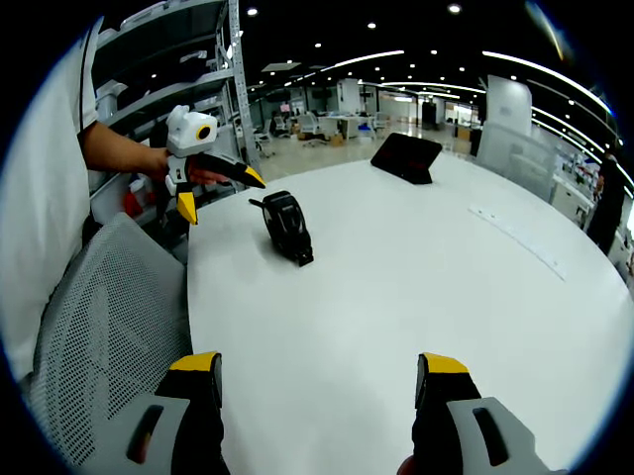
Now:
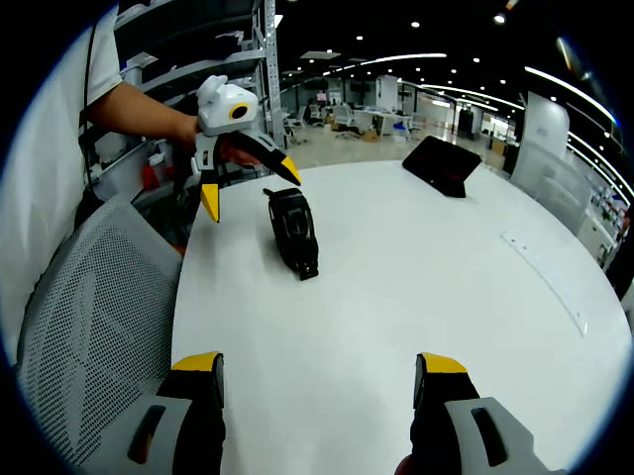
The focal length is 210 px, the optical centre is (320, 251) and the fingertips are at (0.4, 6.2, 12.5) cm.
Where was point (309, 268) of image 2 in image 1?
[305, 255]
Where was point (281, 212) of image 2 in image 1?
[276, 210]
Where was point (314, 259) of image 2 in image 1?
[309, 248]
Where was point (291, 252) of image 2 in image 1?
[289, 244]
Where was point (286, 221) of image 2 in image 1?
[282, 217]
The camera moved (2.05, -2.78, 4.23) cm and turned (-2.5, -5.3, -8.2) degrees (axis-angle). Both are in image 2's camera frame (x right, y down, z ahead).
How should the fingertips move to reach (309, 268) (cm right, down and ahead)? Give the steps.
Same point in image 1: (305, 255)
Lens distortion: small
Without the rotation = (305, 255) rotated by (2.5, 5.3, 8.2) degrees = (325, 245)
Disparity in y = 245 - 268 = -23 px
Pixels from centre = 245 - 251 = -6 px
Depth = (focal length × move down - pixels from centre × move ahead) / disparity = (210 × (-2.78) - (-6) × 4.23) / (-23) = (-583.8 - (-25.38)) / (-23) = -558.42 / (-23) = 24.3 cm
Right of the camera = (x - centre x) × depth / focal length = (309 - 320) × 24.3 / 210 = -1.3 cm
Down from the camera = (y - centre y) × depth / focal length = (268 - 251) × 24.3 / 210 = 2.0 cm
From the fingertips = (right, down, depth) - fingertips = (-1.3, 2.0, 24.3) - (0.4, 6.2, 12.5) = (-1.7, -4.2, 11.8) cm
Between the fingers? no
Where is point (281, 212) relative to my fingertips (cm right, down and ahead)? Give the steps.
Same point in image 1: (276, 210)
Lens distortion: small
Without the rotation = (276, 210) rotated by (2.5, 5.3, 8.2) degrees = (302, 197)
Disparity in x = 302 - 281 = 21 px
Pixels from centre = 302 - 320 = -18 px
Depth = (focal length × move right - pixels from centre × move ahead) / disparity = (210 × 2.05 - (-18) × 4.23) / 21 = (430.5 - (-76.14)) / 21 = 506.64 / 21 = 24.1 cm
Right of the camera ≈ -4.6 cm
Down from the camera ≈ -4.6 cm
From the fingertips = (right, down, depth) - fingertips = (-4.6, -4.6, 24.1) - (0.4, 6.2, 12.5) = (-5.0, -10.8, 11.6) cm
Between the fingers? no
